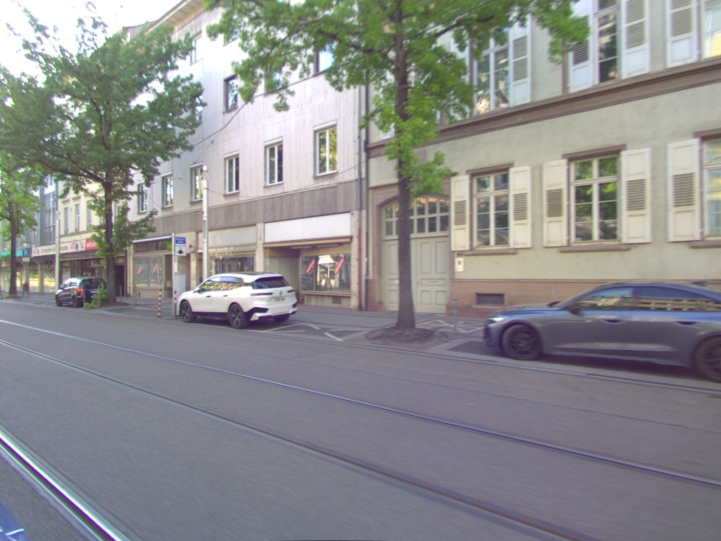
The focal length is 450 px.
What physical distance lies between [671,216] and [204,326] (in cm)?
1344

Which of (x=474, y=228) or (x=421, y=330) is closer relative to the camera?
(x=421, y=330)

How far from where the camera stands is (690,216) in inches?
439

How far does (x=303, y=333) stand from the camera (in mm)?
12650

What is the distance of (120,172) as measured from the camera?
2080 centimetres

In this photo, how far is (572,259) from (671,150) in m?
3.36

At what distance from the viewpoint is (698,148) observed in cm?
1105

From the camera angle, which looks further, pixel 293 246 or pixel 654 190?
pixel 293 246

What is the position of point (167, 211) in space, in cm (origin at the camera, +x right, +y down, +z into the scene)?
(-1156, -343, 2631)

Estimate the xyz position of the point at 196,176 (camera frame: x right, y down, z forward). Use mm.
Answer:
(-9432, -5191, 25217)

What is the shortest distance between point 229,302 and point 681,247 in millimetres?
12085

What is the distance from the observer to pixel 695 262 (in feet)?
36.5

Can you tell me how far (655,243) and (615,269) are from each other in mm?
1070

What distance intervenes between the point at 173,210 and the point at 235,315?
49.2 ft

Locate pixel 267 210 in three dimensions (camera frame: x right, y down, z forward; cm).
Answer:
(-433, -272, 2065)

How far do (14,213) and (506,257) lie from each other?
38.3 meters

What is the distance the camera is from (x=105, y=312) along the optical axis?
66.8ft

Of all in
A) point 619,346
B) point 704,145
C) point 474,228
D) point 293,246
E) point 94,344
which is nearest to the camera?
point 619,346

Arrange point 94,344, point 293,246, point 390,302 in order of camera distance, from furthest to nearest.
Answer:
point 293,246 > point 390,302 > point 94,344

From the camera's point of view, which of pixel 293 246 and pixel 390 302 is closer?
pixel 390 302

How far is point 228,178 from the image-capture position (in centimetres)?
2294

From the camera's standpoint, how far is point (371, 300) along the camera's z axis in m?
16.8

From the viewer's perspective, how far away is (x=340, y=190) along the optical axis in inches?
705
